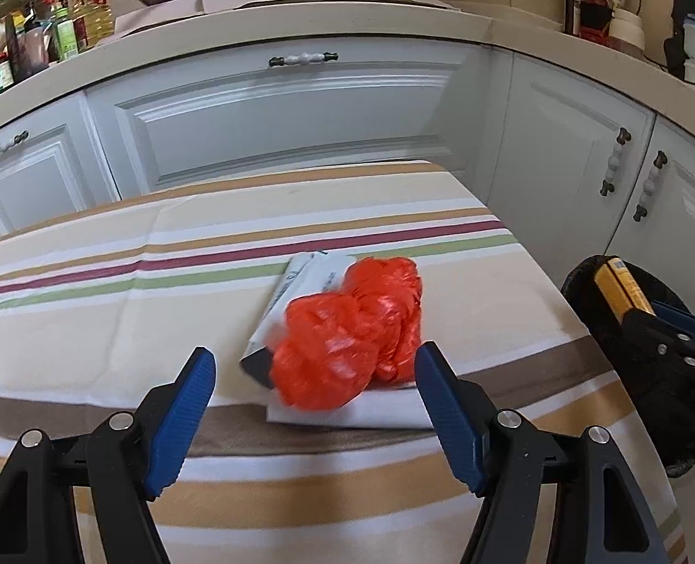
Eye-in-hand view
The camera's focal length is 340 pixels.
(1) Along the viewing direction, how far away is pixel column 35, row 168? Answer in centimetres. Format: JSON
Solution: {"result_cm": 41.5}
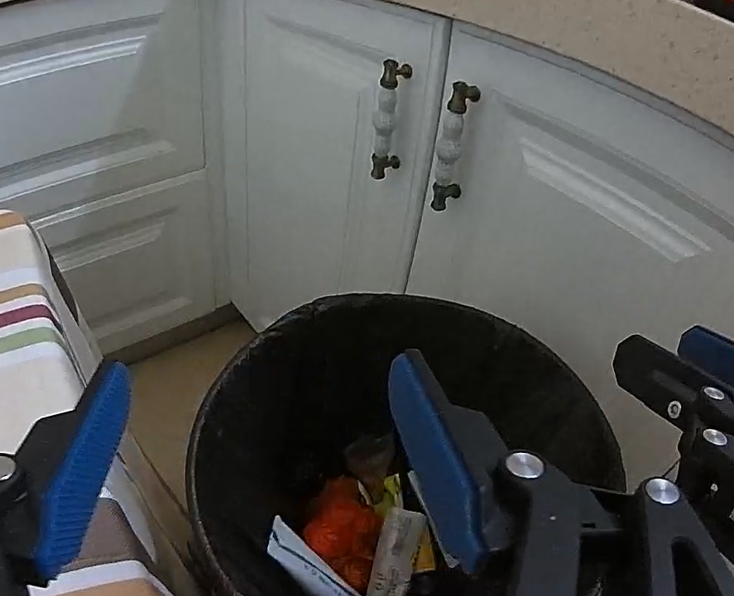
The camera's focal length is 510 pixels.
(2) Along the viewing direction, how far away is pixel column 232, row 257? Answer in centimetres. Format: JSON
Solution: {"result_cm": 89.9}
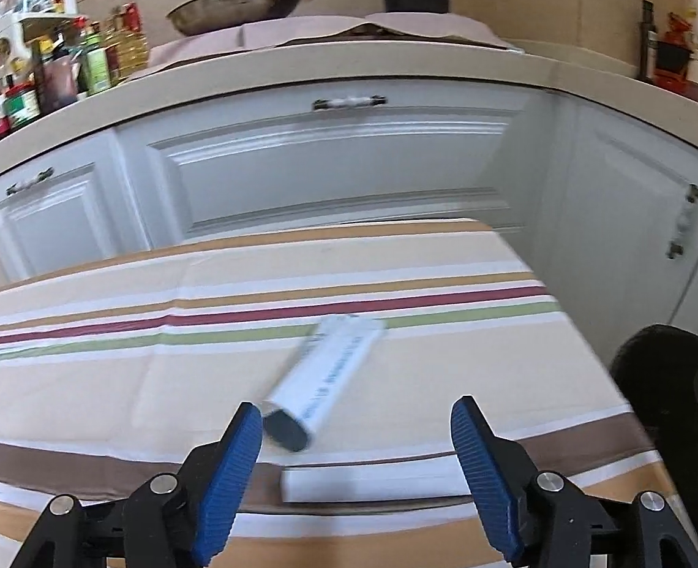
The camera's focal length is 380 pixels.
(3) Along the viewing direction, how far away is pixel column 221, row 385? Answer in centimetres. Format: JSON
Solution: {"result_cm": 21.0}
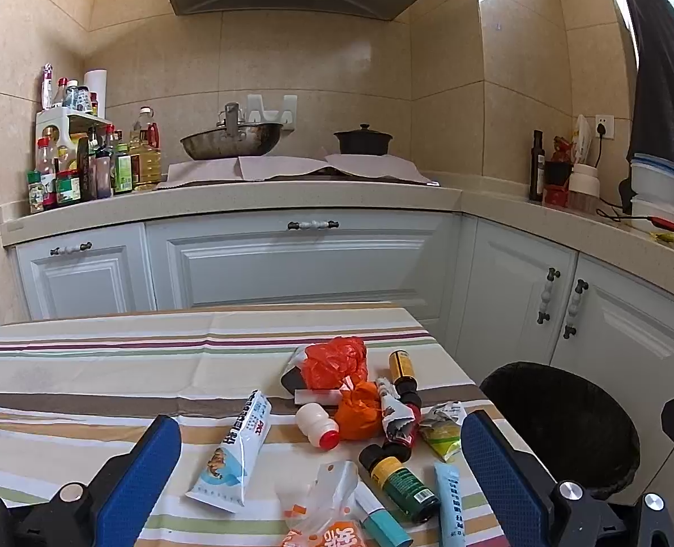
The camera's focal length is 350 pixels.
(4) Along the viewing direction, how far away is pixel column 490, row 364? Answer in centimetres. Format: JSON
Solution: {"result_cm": 81.4}
